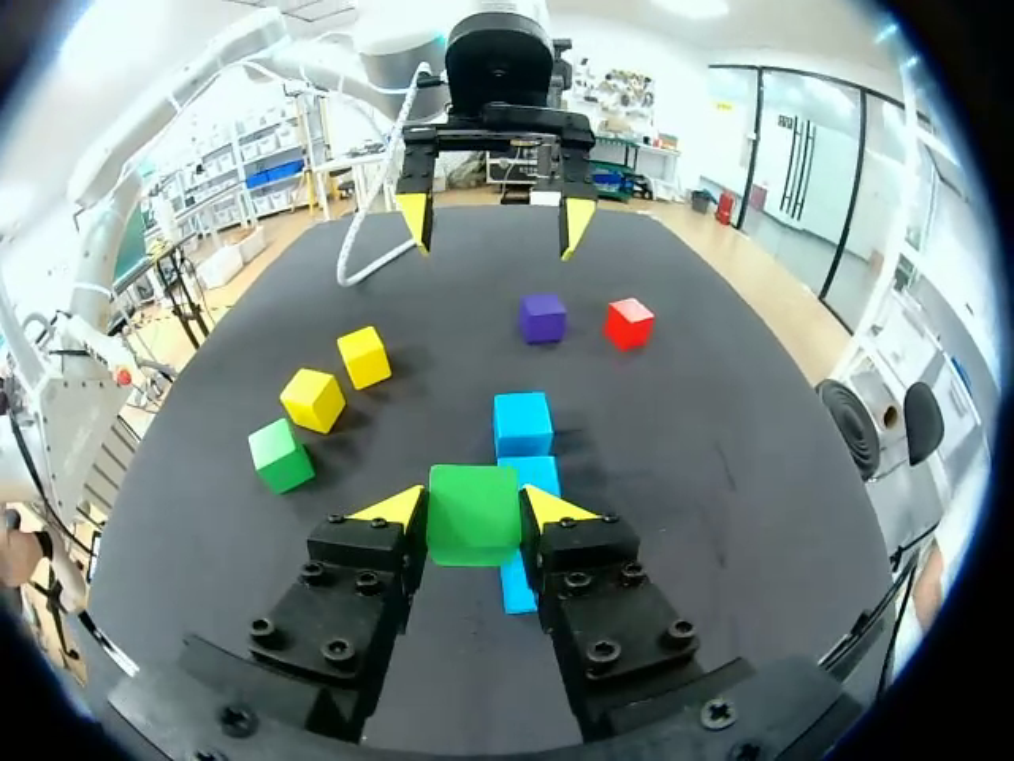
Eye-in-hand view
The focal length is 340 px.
> Give me the width of the purple cube at <544, 313>, please. Report lengths in inches. Just the number.
1.4
> Depth of the red cube at <628, 317> from the viewer (inches)? Just the number.
10.0
